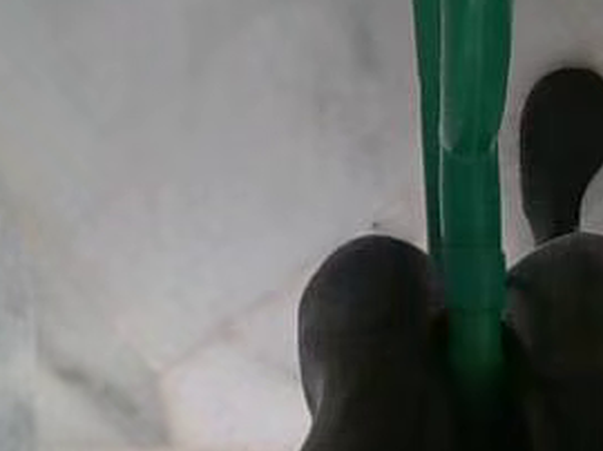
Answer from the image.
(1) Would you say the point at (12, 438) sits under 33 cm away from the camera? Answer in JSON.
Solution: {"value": false}
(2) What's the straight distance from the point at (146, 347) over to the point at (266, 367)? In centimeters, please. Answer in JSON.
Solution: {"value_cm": 8.7}
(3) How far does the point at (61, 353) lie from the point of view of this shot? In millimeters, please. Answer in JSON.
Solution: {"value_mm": 657}
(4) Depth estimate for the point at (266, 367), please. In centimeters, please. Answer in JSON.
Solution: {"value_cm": 63.6}
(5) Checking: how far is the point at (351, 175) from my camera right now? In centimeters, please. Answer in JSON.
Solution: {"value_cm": 59.1}
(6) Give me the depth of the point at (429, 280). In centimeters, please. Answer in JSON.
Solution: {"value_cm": 8.8}
